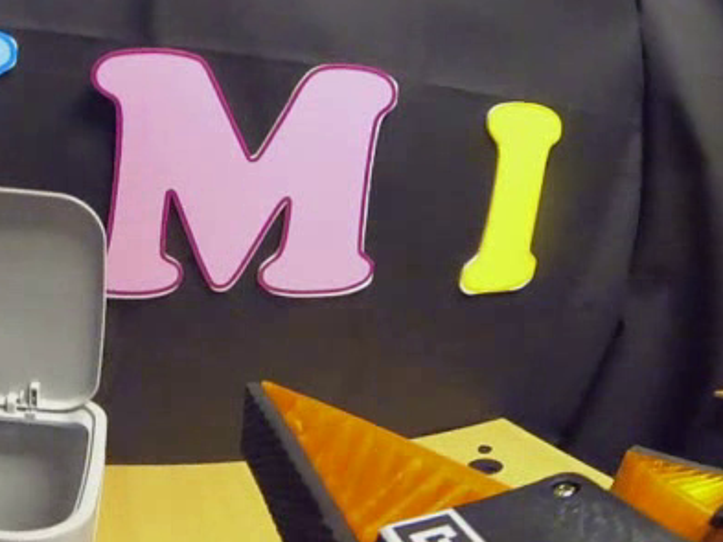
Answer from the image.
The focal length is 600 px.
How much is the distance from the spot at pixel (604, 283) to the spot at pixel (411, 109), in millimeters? 544 millimeters
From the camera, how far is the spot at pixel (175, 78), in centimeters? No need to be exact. 57 centimeters
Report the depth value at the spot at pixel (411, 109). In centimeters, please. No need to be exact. 71 centimeters
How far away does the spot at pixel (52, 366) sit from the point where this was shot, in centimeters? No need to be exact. 40 centimeters
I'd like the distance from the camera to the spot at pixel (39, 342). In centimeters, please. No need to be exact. 39 centimeters
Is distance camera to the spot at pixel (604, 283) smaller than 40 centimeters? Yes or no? no
